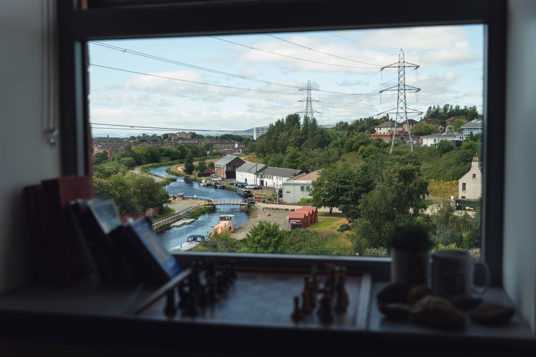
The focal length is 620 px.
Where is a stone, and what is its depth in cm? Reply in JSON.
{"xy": [438, 313], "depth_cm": 103.8}
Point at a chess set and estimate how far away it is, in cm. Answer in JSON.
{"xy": [263, 297], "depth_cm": 117.8}
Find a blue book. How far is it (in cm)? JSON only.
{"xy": [151, 250], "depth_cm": 125.3}
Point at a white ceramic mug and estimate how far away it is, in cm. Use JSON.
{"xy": [455, 274], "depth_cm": 114.3}
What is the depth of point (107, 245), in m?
1.259
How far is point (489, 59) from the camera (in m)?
1.235
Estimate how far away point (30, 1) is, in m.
1.309
